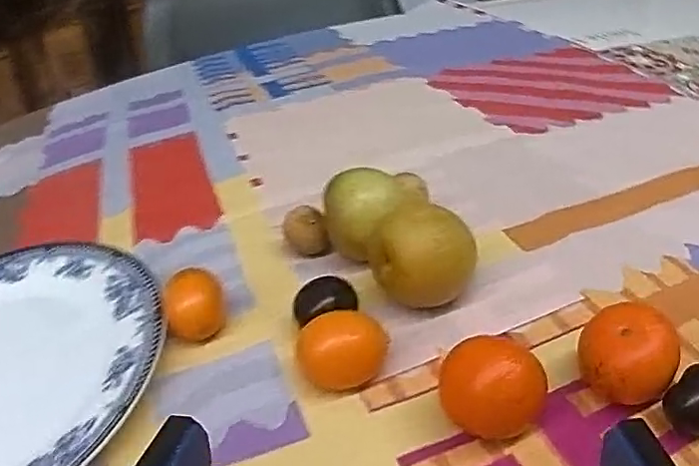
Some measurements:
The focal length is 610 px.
Operator: To move the orange at <492, 380> farther from the frame's centre, would a left or right pan of the camera help?
Robot: left
Operator: Compared with the spot now at the image centre, does the orange at <492, 380> slip out of the picture later or earlier when the camera turns left?
Robot: earlier
